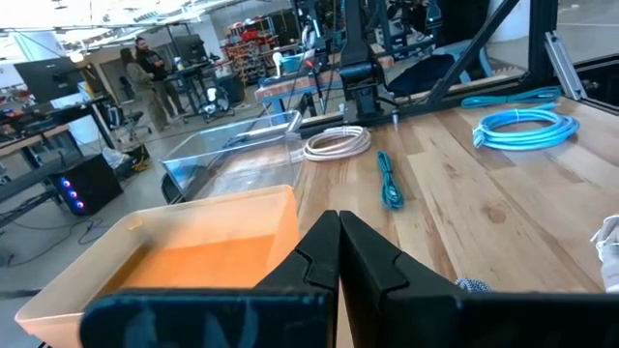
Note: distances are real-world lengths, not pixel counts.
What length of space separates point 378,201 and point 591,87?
599mm

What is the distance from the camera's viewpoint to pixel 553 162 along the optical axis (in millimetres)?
408

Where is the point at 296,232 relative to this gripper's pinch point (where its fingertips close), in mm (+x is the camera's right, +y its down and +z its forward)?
(-29, 50, 278)

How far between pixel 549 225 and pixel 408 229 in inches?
5.45

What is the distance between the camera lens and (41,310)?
313 mm

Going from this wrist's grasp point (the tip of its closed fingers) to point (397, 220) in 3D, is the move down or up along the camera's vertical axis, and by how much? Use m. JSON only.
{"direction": "down", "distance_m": 0.036}

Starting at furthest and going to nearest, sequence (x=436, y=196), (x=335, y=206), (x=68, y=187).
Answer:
(x=68, y=187) > (x=335, y=206) > (x=436, y=196)

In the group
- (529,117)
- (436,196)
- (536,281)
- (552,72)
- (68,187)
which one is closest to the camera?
(536,281)

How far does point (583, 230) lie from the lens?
0.30 metres

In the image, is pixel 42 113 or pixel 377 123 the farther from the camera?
pixel 42 113

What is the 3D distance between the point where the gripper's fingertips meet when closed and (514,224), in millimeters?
300

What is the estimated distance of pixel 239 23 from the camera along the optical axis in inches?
186.81

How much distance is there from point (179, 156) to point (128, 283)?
27.7 centimetres

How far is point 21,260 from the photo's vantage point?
264.4cm

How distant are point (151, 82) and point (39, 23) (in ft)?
4.68

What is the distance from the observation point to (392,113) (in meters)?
0.71

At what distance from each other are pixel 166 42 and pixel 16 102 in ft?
6.81

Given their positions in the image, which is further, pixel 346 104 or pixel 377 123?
pixel 346 104

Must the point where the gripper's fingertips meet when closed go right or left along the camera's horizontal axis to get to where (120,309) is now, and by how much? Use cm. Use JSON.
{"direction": "left", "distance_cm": 3.1}

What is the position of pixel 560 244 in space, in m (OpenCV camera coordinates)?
(0.233, 0.063, 0.290)

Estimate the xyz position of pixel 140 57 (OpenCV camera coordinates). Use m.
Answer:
(-2.545, -1.776, 4.621)

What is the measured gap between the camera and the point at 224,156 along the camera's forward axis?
554 millimetres

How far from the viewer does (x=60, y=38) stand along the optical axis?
420.3 centimetres

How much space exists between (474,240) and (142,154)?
4.58 metres

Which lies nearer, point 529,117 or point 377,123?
point 529,117

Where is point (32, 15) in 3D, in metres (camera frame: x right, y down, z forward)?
(-3.593, -2.070, 3.996)

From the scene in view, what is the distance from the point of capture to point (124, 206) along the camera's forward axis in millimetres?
3216
